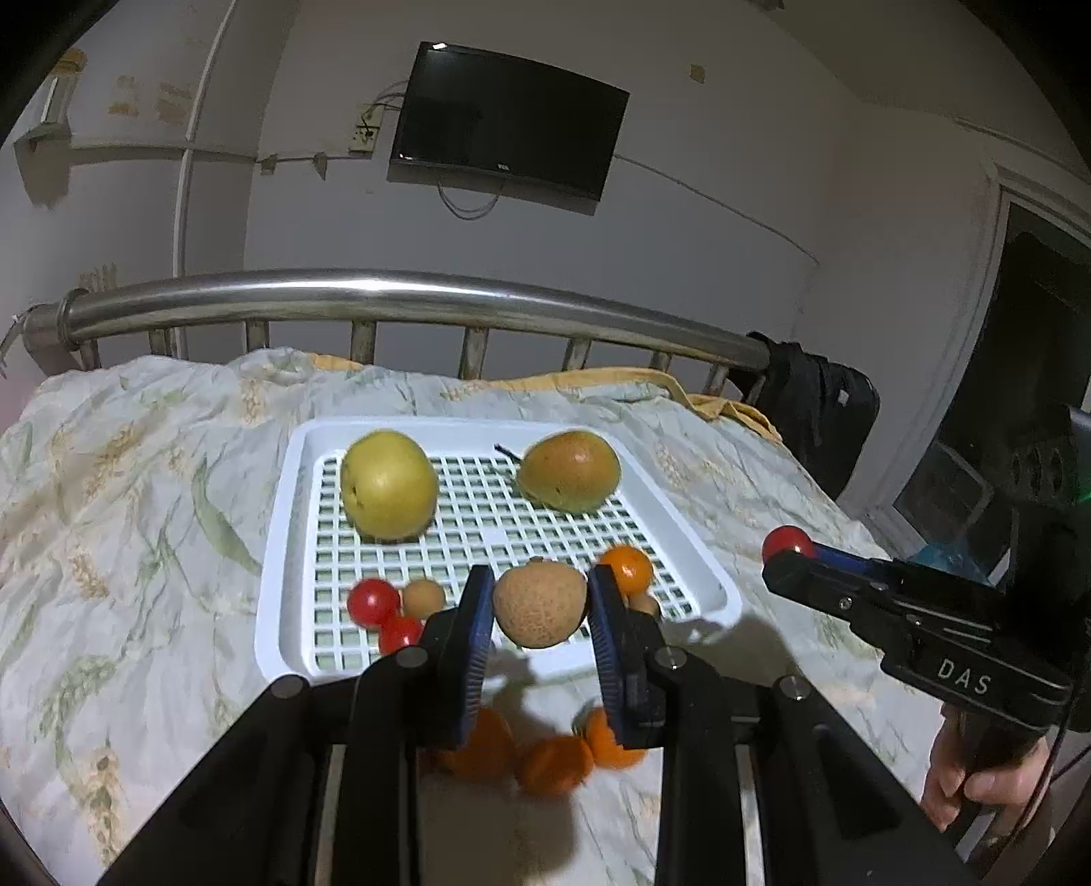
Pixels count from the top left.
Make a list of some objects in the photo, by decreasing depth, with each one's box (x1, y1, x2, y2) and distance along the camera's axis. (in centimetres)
- black backpack: [729, 332, 880, 498]; 72.5 cm
- metal bed rail: [16, 270, 768, 394]; 51.8 cm
- white plastic basket tray: [255, 416, 741, 682]; 24.8 cm

